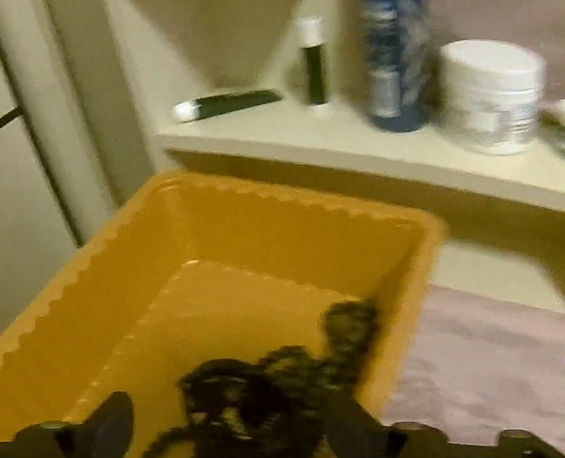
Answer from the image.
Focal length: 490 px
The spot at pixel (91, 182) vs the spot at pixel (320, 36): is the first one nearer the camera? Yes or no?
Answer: no
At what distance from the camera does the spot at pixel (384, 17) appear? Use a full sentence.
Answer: The spot at pixel (384, 17) sits 0.275 m from the camera.
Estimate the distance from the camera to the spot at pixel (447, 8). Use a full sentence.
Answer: The depth of the spot at pixel (447, 8) is 0.290 m.
